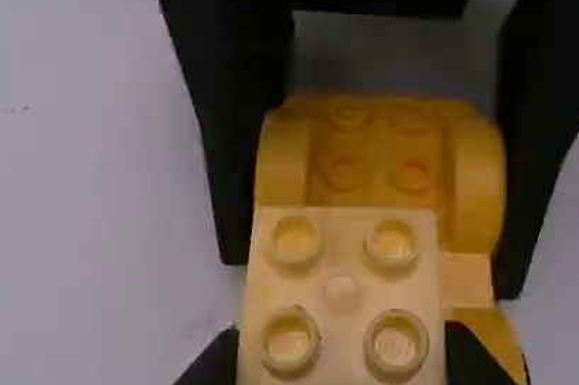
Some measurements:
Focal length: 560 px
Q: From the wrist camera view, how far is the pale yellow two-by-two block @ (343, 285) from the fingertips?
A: 1.5 cm
